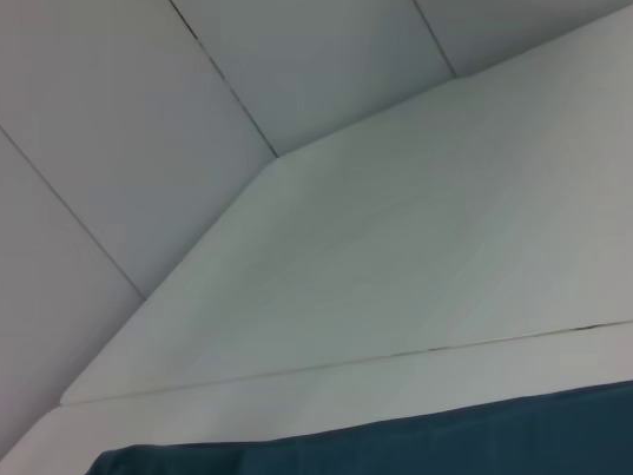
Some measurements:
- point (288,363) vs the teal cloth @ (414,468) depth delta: 200 millimetres
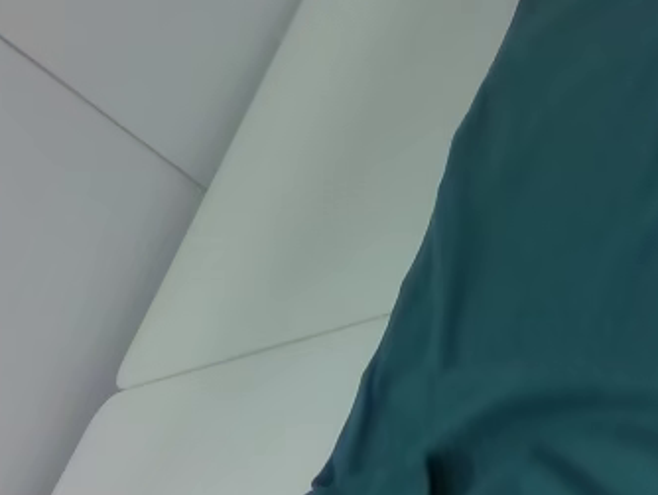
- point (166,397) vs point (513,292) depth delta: 284 millimetres
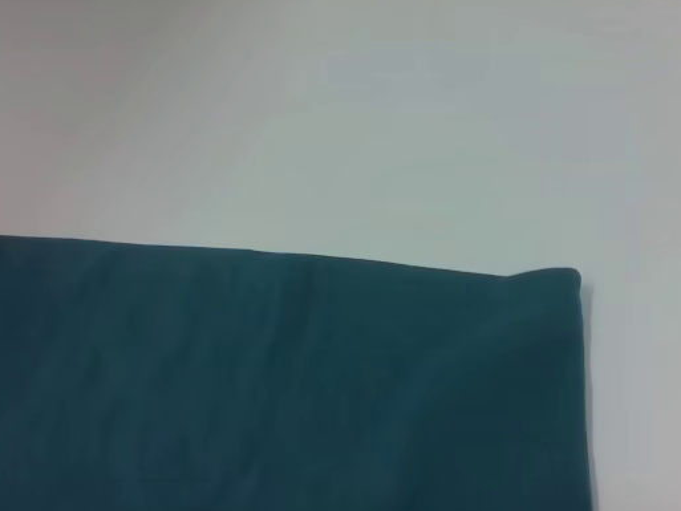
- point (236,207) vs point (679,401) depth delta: 126 millimetres
